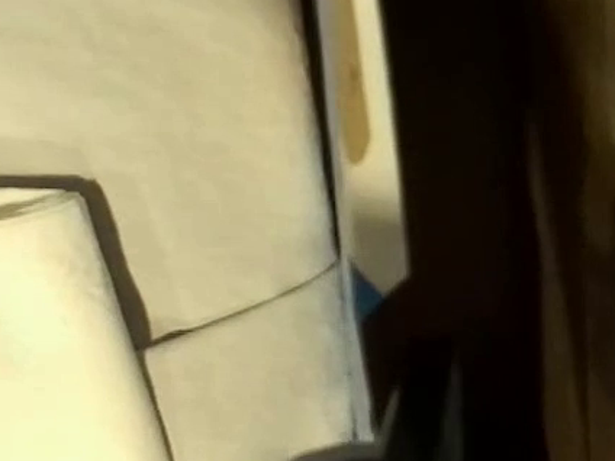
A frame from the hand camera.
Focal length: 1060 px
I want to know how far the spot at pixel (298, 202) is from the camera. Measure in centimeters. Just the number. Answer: 29.5
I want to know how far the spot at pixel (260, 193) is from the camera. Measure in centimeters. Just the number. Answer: 29.3
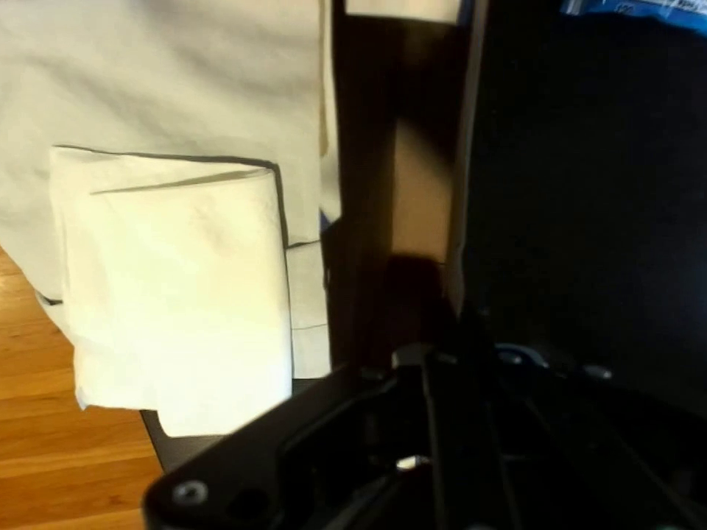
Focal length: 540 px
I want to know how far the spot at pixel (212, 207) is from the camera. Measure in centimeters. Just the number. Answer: 27.1
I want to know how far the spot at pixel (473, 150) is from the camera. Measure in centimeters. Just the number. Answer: 31.8
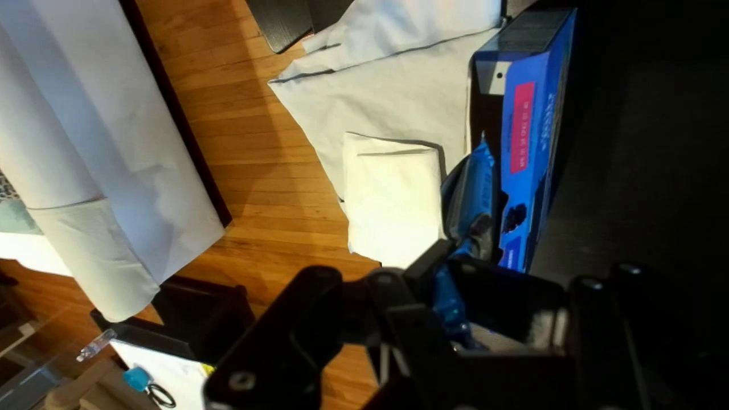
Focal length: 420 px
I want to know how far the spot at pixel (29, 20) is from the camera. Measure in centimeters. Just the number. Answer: 122.9
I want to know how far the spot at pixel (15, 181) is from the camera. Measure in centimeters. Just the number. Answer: 128.7
